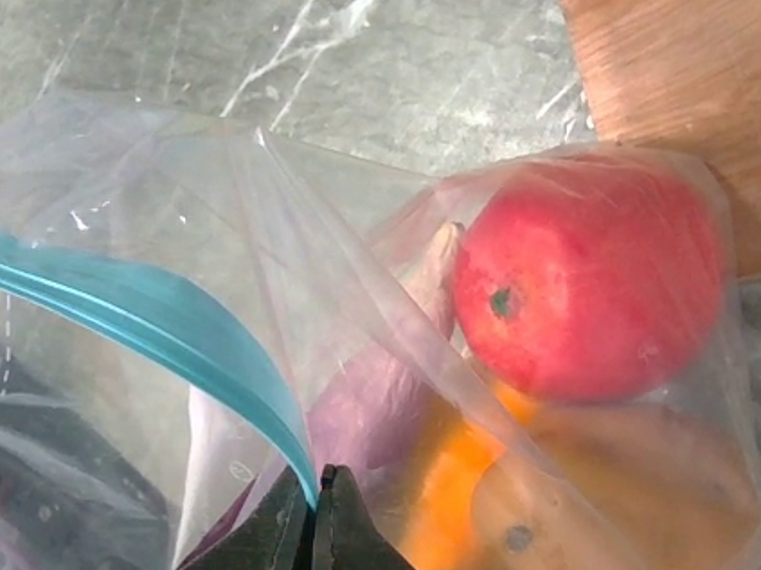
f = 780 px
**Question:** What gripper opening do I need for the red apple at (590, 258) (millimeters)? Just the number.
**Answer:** 81

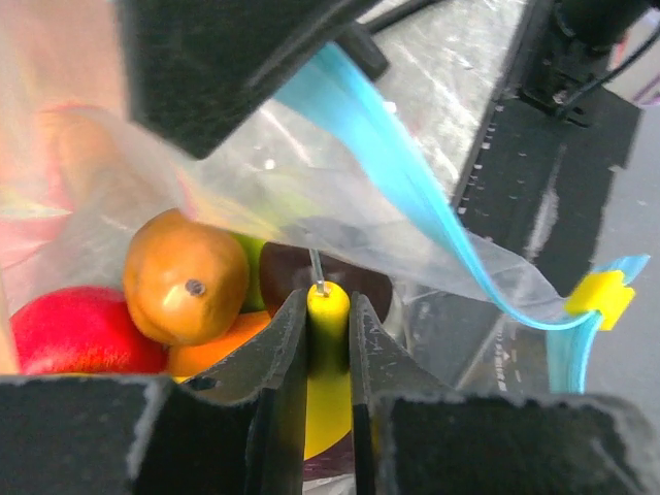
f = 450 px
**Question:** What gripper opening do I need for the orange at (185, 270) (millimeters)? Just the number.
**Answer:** 57

